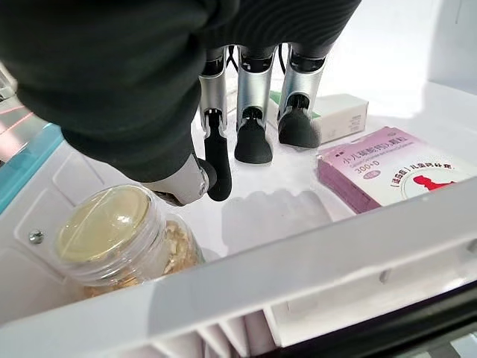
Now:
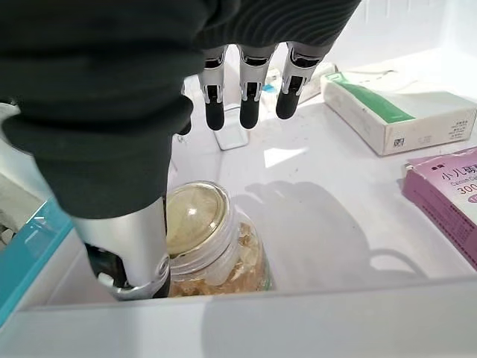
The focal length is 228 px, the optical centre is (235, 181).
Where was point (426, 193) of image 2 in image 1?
[334, 177]
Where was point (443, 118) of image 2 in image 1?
[342, 114]
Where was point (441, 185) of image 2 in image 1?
[343, 168]
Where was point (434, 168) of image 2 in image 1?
[337, 155]
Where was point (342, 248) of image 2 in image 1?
[274, 236]
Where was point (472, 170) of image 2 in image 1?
[364, 153]
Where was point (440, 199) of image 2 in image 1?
[343, 180]
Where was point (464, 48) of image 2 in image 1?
[357, 57]
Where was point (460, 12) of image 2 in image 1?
[351, 27]
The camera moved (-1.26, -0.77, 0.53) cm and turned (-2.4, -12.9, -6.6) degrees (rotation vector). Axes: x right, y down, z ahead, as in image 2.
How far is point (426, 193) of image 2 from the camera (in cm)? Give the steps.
In image 1: (334, 177)
Lens distortion: small
Corrected for the turn = (334, 177) rotated by (2.4, 12.9, 6.6) degrees = (403, 182)
Shift in x = 403 - 426 = -23 px
Pixels from centre = 403 - 235 = 168 px
Depth = (focal length * move right - pixels from centre * move ahead) / shift = (228 * (-1.26) - 168 * 0.53) / (-23) = (-287.28 - 89.04) / (-23) = -376.32 / (-23) = 16.4 cm
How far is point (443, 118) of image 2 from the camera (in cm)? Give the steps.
In image 1: (342, 114)
Lens distortion: small
Corrected for the turn = (342, 114) rotated by (2.4, 12.9, 6.6) degrees = (425, 110)
Shift in x = 425 - 443 = -18 px
Pixels from centre = 425 - 235 = 190 px
Depth = (focal length * move right - pixels from centre * move ahead) / shift = (228 * (-1.26) - 190 * 0.53) / (-18) = (-287.28 - 100.7) / (-18) = -387.98 / (-18) = 21.6 cm
